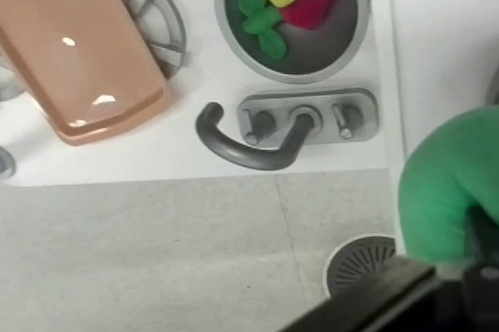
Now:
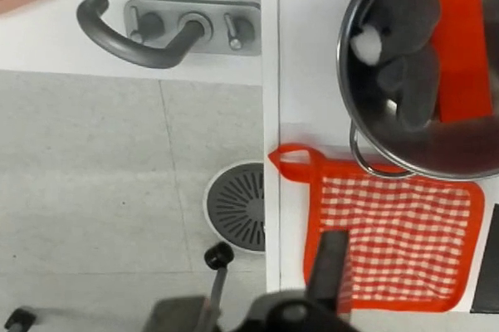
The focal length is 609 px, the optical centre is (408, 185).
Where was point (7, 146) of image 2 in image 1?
[141, 242]
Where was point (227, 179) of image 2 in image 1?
[344, 255]
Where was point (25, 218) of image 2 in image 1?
[161, 308]
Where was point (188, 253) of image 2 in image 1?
hidden
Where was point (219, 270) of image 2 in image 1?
out of view
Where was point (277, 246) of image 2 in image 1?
out of view
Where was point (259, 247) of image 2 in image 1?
hidden
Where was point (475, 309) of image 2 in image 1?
out of view
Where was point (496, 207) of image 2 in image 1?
out of view
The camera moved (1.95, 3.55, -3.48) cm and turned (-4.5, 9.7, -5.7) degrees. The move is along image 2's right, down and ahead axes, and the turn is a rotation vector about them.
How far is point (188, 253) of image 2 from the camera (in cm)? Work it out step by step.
Same point in image 1: hidden, so can't triangulate
Estimated depth: about 139.2 cm
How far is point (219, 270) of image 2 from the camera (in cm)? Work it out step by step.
Same point in image 1: out of view, so can't triangulate
Estimated depth: about 132.5 cm
